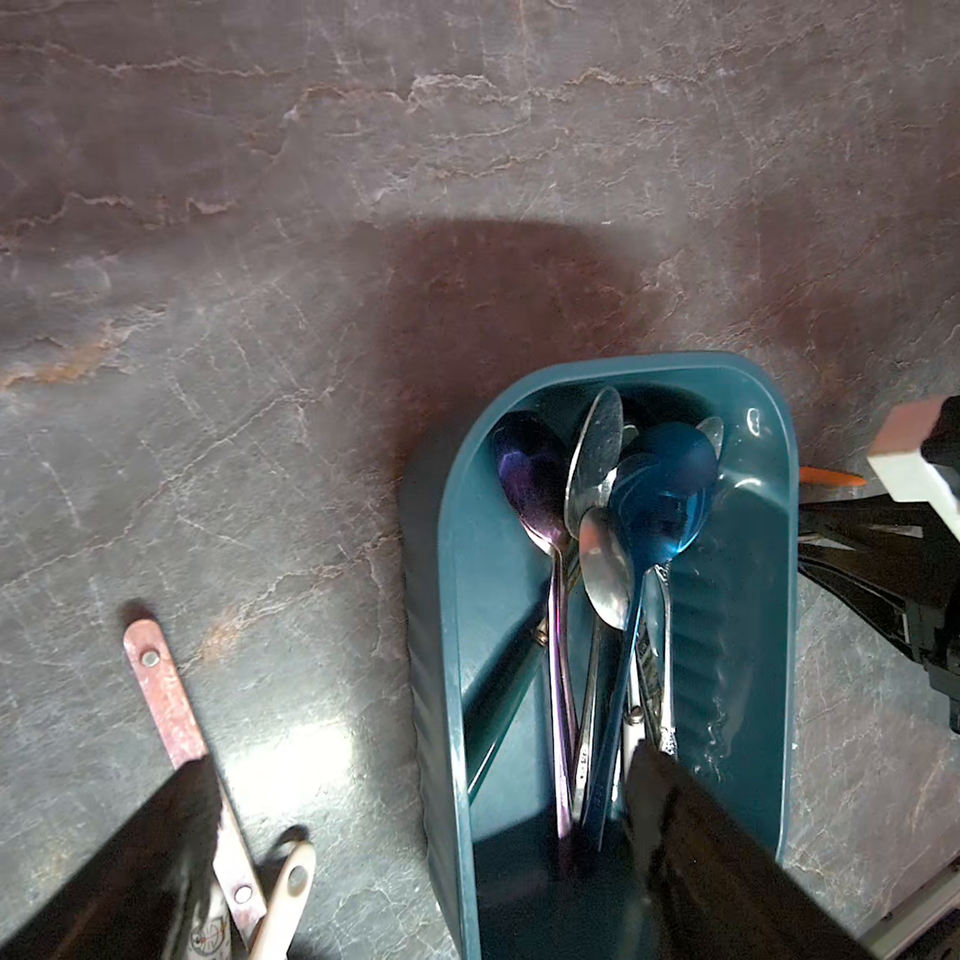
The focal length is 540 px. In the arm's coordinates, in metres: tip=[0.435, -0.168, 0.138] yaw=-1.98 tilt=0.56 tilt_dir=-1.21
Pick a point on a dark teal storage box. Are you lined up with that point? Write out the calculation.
Dark teal storage box: at (477, 571)
Going straight down, the gripper lands at: (294, 590)
Gap right in the image ≈ 0.079 m
Gap up in the image ≈ -0.001 m
Image right, in the arm's axes = (cos(yaw), sin(yaw)) = (cos(-1.98), sin(-1.98)) = (-0.398, -0.917)
Image up, in the arm's axes = (-sin(yaw), cos(yaw)) = (0.917, -0.398)
Move = gap right × image right + gap up × image up = 0.079 × (-0.398, -0.917) + (-0.001) × (0.917, -0.398) = (-0.032, -0.072) m
New position = tip + move = (0.435, -0.168) + (-0.032, -0.072) = (0.403, -0.240) m
Length of the move = √((-0.032)² + (-0.072)²) = 0.079 m
Lined up (within 0.02 m)? 0.079 ≥ 0.02, so no
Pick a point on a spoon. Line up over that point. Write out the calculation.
Spoon: at (530, 451)
Going straight down, the gripper lands at: (294, 590)
Gap right in the image ≈ 0.099 m
Gap up in the image ≈ 0.048 m
Image right, in the arm's axes = (cos(yaw), sin(yaw)) = (cos(-1.98), sin(-1.98)) = (-0.398, -0.917)
Image up, in the arm's axes = (-sin(yaw), cos(yaw)) = (0.917, -0.398)
Move = gap right × image right + gap up × image up = 0.099 × (-0.398, -0.917) + 0.048 × (0.917, -0.398) = (0.005, -0.110) m
New position = tip + move = (0.435, -0.168) + (0.005, -0.110) = (0.440, -0.278) m
Length of the move = √(0.005² + (-0.110)²) = 0.110 m
Lined up already (within 0.02 m)? 0.110 ≥ 0.02, so no
